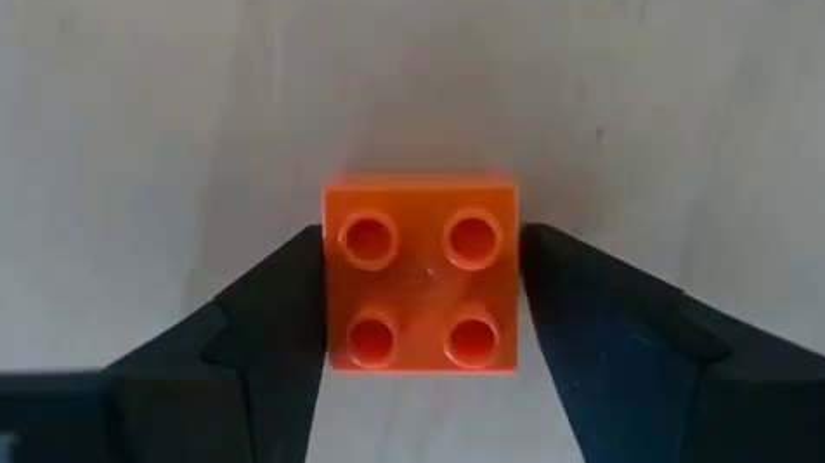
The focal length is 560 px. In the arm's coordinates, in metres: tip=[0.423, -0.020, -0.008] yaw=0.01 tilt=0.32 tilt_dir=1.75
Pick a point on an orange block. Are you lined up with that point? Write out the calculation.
Orange block: pixel (423, 299)
Going straight down, the gripper lands at: (427, 259)
Gap right in the picture ≈ -0.001 m
Gap up in the picture ≈ -0.003 m
Picture right, in the arm's axes = (cos(yaw), sin(yaw)) = (cos(0.01), sin(0.01)) = (1.000, 0.010)
Picture up, in the arm's axes = (-sin(yaw), cos(yaw)) = (-0.010, 1.000)
Move = gap right * picture right + gap up * picture up = -0.001 * (1.000, 0.010) + (-0.003) * (-0.010, 1.000) = (-0.001, -0.003) m
Goal = tip + move = (0.423, -0.020) + (-0.001, -0.003) = (0.422, -0.023) m
Distance to move = sqrt((-0.001)^2 + (-0.003)^2) = 0.003 m
Lined up (within 0.02 m)? 0.003 < 0.02, so yes
